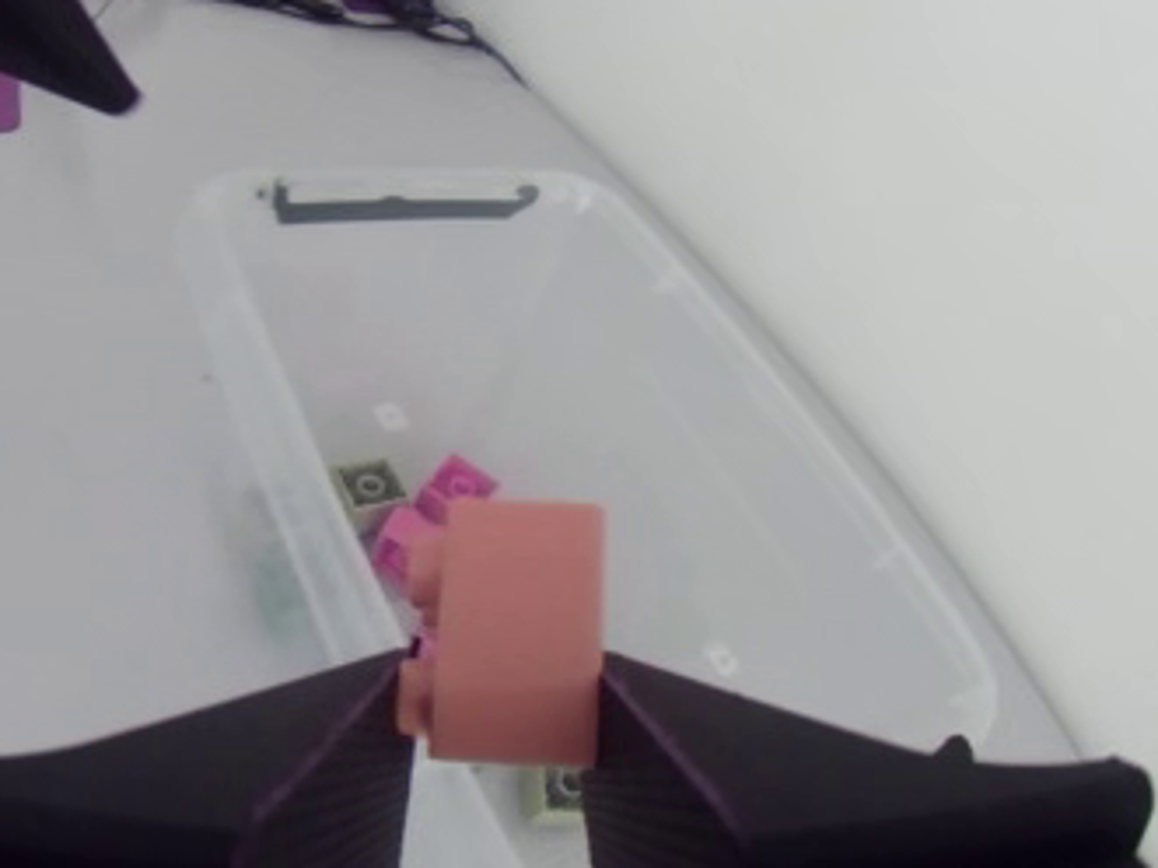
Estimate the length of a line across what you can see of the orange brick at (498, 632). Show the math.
Actual size ≈ 3.2 cm
Edges: (498, 498), (498, 764)
Size in the image = 764 - 498 = 266 px
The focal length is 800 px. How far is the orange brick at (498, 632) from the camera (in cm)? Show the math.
Distance = focal length × actual size / size in the image = 800 × 3.2 / 266 = 9.6 cm
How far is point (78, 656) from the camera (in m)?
0.301
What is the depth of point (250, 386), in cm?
20.4
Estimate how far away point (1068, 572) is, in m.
0.476
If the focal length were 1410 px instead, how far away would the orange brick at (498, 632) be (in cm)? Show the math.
Distance = focal length × actual size / size in the image = 1410 × 3.2 / 266 = 17.0 cm
